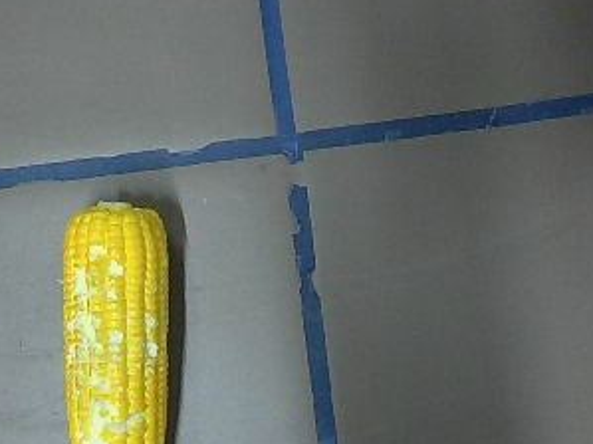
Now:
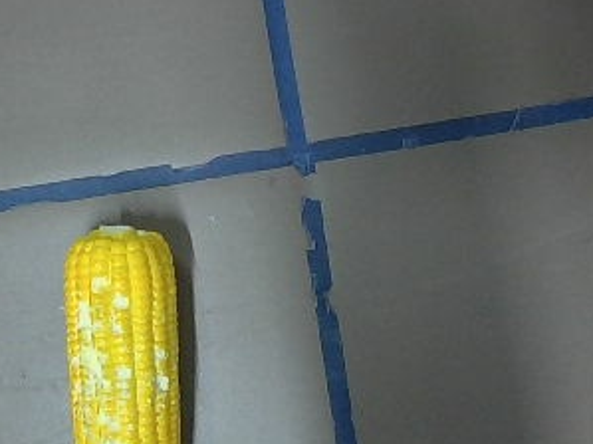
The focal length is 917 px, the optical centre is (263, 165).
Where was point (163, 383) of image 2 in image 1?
[152, 350]
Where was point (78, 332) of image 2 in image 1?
[74, 298]
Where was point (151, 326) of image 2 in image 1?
[143, 294]
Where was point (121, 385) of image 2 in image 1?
[113, 349]
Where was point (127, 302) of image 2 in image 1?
[122, 270]
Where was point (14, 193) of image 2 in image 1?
[20, 171]
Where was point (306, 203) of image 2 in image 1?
[293, 188]
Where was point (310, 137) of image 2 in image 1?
[299, 127]
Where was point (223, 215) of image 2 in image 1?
[215, 197]
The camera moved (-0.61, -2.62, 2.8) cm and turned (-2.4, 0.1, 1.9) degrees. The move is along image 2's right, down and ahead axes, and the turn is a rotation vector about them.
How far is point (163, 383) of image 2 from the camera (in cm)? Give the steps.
Match in image 1: (152, 350)
Lens distortion: small
Without the rotation = (152, 350) rotated by (2.4, -0.1, -1.9) degrees = (157, 314)
Disparity in y = 314 - 383 = -69 px
Pixels from centre = 314 - 165 = 149 px
Depth = (focal length × move down - pixels from centre × move ahead) / disparity = (917 × (-2.62) - 149 × 2.8) / (-69) = (-2402.54 - 417.2) / (-69) = -2819.74 / (-69) = 40.9 cm
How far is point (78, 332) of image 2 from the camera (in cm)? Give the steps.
Match in image 1: (74, 298)
Lens distortion: small
Without the rotation = (74, 298) rotated by (2.4, -0.1, -1.9) degrees = (77, 265)
Disparity in y = 265 - 332 = -67 px
Pixels from centre = 265 - 165 = 100 px
Depth = (focal length × move down - pixels from centre × move ahead) / disparity = (917 × (-2.62) - 100 × 2.8) / (-67) = (-2402.54 - 280) / (-67) = -2682.54 / (-67) = 40.0 cm
